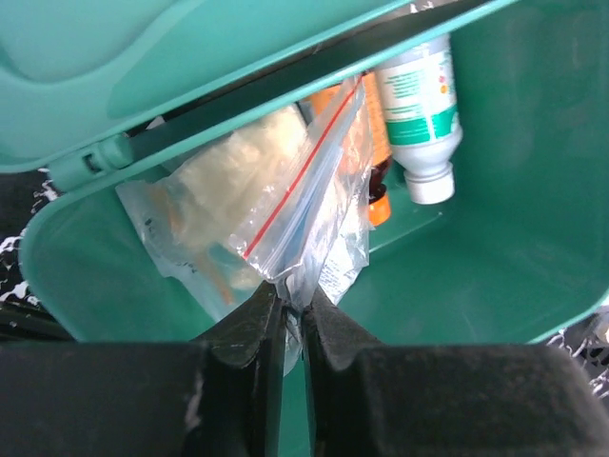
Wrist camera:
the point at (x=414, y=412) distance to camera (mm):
29
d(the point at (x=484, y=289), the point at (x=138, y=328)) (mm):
192
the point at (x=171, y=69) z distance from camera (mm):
116
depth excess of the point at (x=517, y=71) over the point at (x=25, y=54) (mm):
55
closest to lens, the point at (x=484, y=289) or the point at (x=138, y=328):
point at (x=138, y=328)
